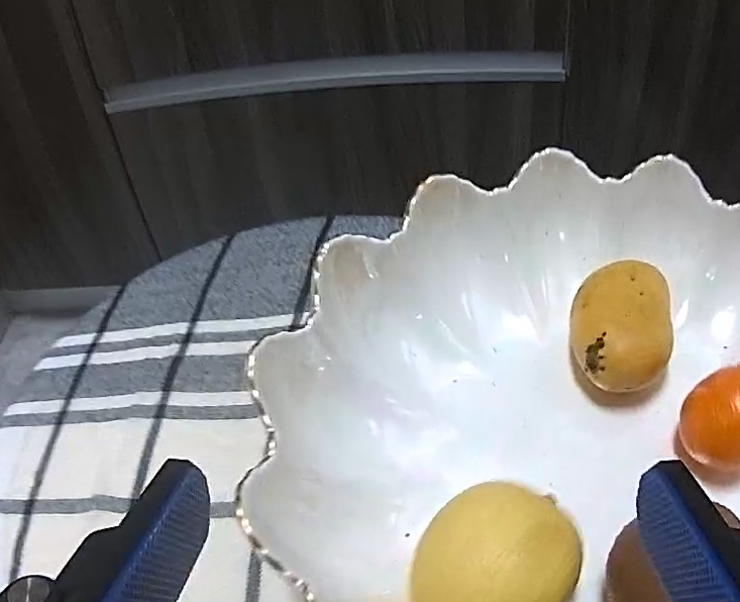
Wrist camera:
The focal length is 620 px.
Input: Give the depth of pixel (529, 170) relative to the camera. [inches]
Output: About 11.7 inches
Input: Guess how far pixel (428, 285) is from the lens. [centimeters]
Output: About 28.9 centimeters
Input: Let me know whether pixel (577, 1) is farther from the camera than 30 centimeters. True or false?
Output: True
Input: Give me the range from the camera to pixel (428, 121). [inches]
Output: About 28.9 inches
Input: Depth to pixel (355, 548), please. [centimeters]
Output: About 21.5 centimeters
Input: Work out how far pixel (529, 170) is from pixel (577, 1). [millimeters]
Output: About 434 millimeters
